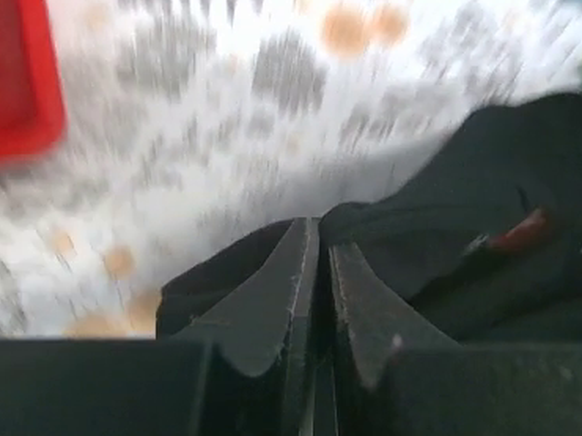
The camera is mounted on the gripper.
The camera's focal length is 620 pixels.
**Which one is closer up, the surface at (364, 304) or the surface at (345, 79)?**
The nearer one is the surface at (364, 304).

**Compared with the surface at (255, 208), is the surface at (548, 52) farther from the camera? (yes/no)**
Yes.

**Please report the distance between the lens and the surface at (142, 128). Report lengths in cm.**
43.8 cm, roughly.

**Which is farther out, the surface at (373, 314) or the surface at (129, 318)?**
Farther: the surface at (129, 318)

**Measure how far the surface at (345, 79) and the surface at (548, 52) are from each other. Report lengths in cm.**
Somewhere around 20.8 cm.

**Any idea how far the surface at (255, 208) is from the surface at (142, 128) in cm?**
Somewhere around 9.9 cm.

